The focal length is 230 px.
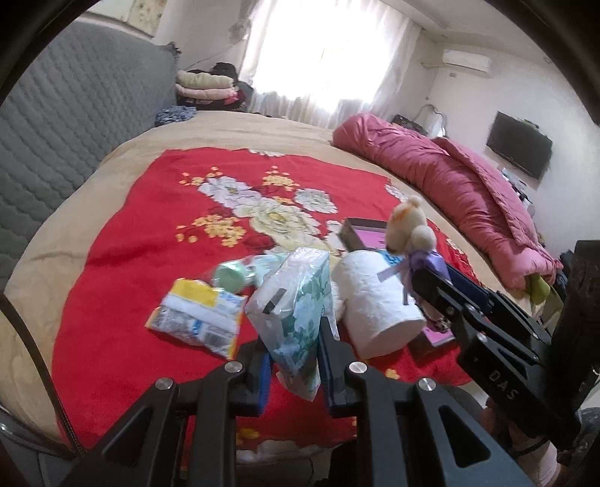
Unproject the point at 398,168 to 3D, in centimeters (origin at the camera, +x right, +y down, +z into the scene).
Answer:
(51.8, -47.7, 102.0)

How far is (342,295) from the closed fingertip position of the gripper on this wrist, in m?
0.165

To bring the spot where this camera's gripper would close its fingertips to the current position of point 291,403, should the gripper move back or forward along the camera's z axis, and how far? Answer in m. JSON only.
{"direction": "forward", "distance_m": 0.076}

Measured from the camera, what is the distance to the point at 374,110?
8.609 feet

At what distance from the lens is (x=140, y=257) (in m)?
0.279

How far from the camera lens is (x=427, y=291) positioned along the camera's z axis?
0.131 meters

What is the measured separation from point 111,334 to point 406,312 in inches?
13.04

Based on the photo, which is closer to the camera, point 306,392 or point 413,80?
point 306,392

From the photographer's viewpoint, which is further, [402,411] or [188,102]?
[188,102]

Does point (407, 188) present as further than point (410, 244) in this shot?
Yes

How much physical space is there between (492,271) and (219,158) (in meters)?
0.961

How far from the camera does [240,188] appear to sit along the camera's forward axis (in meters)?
0.520

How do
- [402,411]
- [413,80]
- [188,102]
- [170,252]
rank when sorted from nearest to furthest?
[402,411]
[170,252]
[188,102]
[413,80]

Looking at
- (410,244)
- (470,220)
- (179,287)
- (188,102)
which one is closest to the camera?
(410,244)

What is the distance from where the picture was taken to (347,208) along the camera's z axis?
1.903 feet

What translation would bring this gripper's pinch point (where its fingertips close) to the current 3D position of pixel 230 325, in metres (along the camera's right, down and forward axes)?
(-0.070, 0.033, 0.101)

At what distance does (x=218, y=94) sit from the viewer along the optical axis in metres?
1.381

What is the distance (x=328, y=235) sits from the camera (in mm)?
442

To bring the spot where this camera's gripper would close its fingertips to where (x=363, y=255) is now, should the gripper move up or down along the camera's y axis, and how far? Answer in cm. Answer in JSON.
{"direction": "up", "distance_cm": 4.3}

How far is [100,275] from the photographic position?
0.755ft

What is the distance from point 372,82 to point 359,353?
3383 mm

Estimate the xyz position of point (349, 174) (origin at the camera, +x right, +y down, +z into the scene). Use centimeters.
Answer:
(19.0, -31.8, 77.5)

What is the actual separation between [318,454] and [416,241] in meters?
0.266

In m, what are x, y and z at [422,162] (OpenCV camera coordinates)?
(0.601, -0.477, 0.912)

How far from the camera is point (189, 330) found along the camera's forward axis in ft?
0.692

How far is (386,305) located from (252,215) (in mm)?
312

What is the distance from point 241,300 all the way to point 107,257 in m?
0.223
